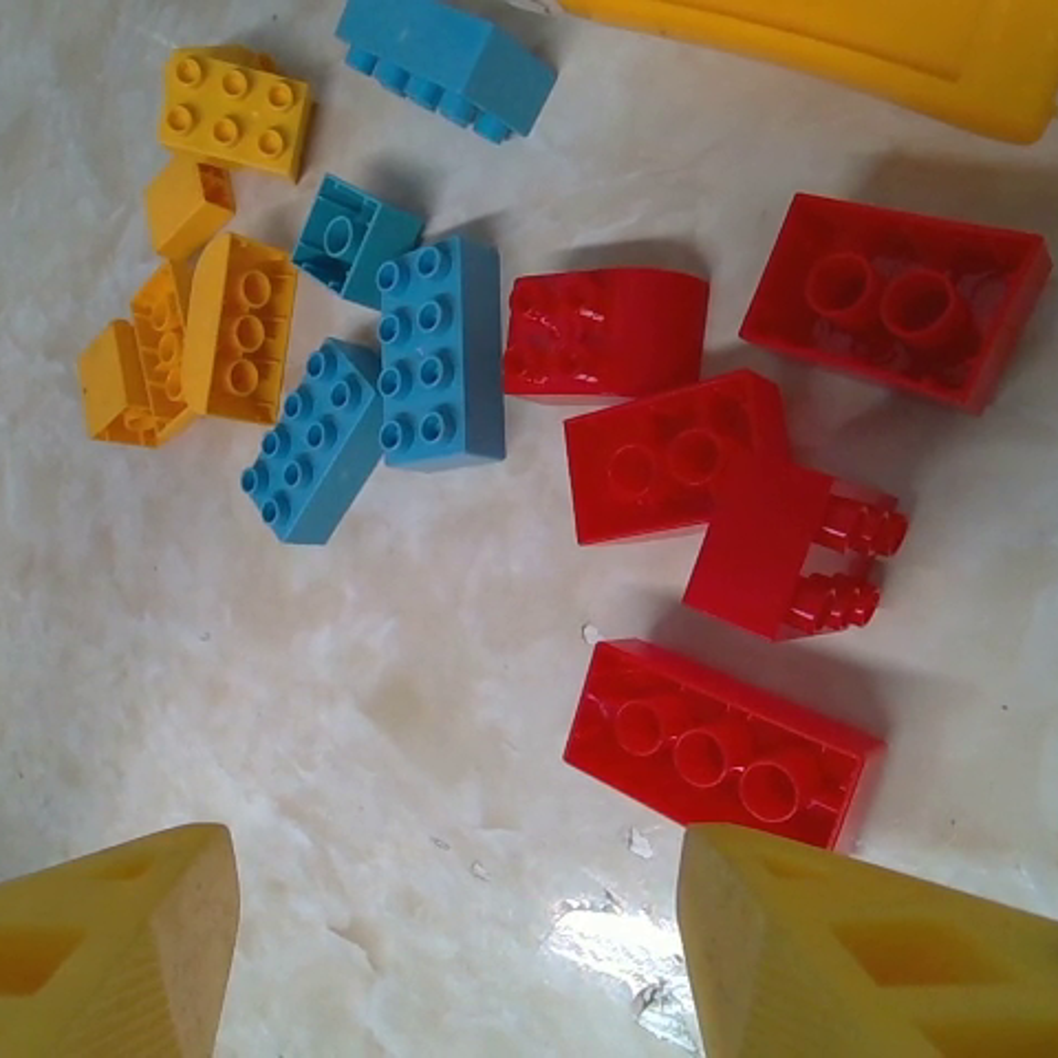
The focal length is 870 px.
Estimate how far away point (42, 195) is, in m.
0.462
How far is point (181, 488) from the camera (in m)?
0.364
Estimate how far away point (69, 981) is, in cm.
6.1
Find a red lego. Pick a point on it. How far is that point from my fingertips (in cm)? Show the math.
Where the fingertips would meet: at (458, 866), depth ≈ 9.3 cm
Red lego: at (915, 303), depth ≈ 17.0 cm
Ahead = object depth − fingertip depth = 17.0 − 9.3 = 7.7 cm
Right of the fingertips ≈ 9.1 cm
Down from the fingertips ≈ -8.2 cm
Total distance = √(ahead² + right² + down²) = √(7.7² + 9.1² + (-8.2)²) = 14.5 cm
